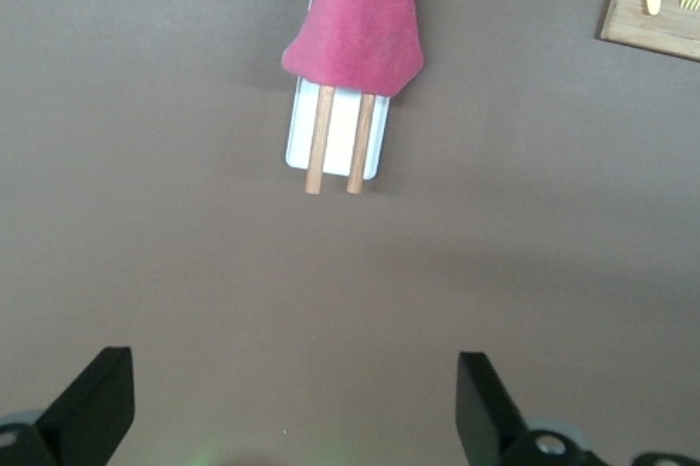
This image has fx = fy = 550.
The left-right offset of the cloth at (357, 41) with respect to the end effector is 3.3 cm to the right.
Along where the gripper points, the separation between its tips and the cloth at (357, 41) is 34.5 cm.
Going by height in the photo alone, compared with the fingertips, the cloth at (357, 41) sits higher.
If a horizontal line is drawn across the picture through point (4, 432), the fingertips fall above it.
